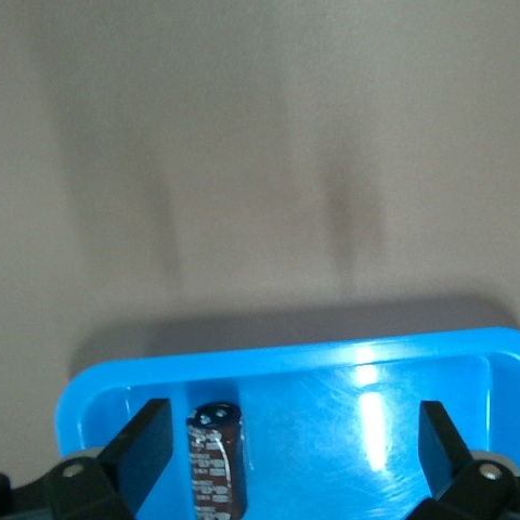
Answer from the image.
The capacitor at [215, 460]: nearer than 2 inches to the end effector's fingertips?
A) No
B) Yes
A
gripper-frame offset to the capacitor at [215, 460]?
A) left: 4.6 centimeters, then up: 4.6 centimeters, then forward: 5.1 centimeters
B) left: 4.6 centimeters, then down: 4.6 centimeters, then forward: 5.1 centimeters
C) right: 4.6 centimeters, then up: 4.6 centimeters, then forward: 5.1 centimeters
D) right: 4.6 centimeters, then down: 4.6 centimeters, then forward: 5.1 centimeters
B
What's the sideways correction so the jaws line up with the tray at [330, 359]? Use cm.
right: 1.5 centimeters
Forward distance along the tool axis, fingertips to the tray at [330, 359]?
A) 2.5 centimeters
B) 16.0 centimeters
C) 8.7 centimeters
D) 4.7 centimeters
D
